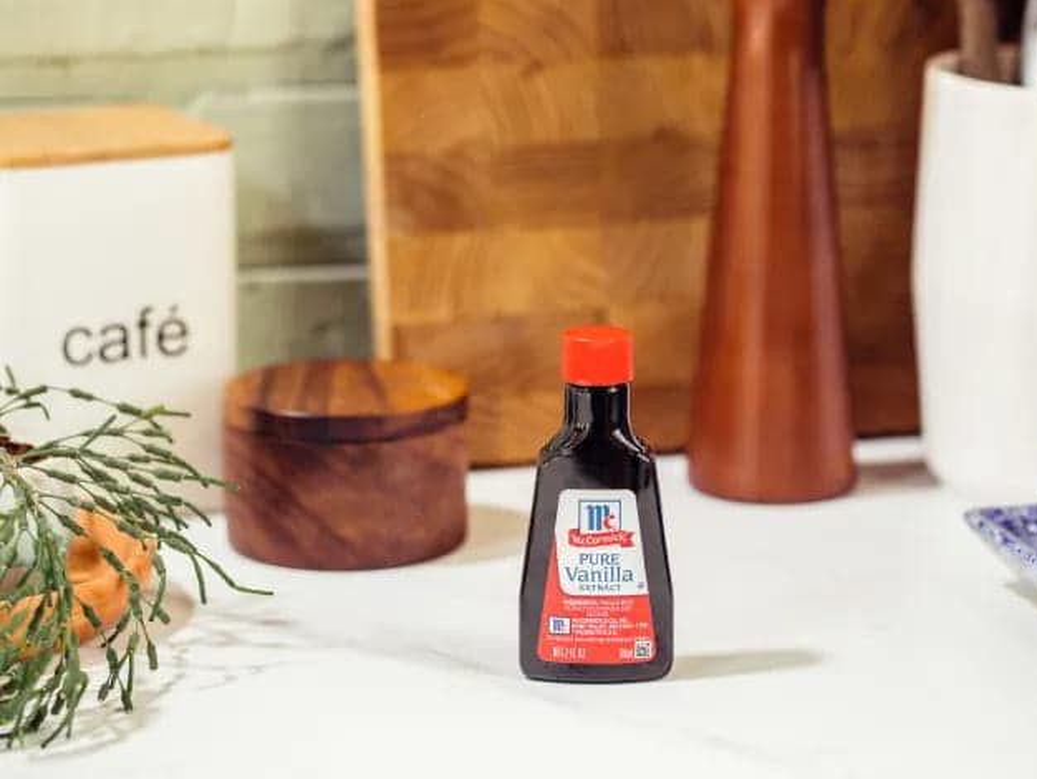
- How wide does the hand have to open to take the dark wood container with lid at column 347, row 463 (inches)? A rough figure will do. Just the number.
= 3
- How long is the bottle label at its longest point (inches)? A rough figure will do. Just the number.
= 2
- The length of the vanilla extract bottle is what (inches)? A rough figure will do. Just the number.
= 5
